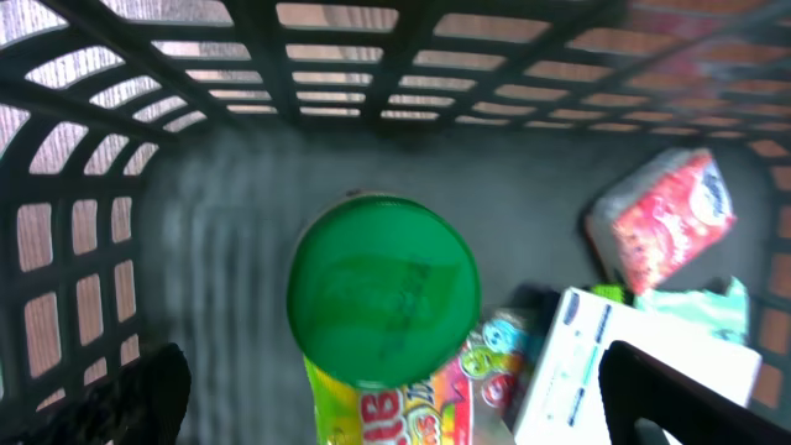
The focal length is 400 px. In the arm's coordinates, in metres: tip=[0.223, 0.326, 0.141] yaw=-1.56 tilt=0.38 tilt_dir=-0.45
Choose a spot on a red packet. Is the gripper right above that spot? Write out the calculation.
Red packet: pixel (663, 216)
Where the gripper would land: (374, 310)
Offset right in the image ≈ 0.163 m
Offset up in the image ≈ 0.024 m
Image right, in the arm's axes = (cos(yaw), sin(yaw)) = (cos(-1.56), sin(-1.56)) = (0.011, -1.000)
Image up, in the arm's axes = (-sin(yaw), cos(yaw)) = (1.000, 0.011)
Move = offset right × image right + offset up × image up = 0.163 × (0.011, -1.000) + 0.024 × (1.000, 0.011) = (0.026, -0.163) m
New position = tip + move = (0.223, 0.326) + (0.026, -0.163) = (0.249, 0.163) m
Distance to move = √(0.026² + (-0.163)²) = 0.165 m
Lined up (within 0.02 m)? 0.165 ≥ 0.02, so no
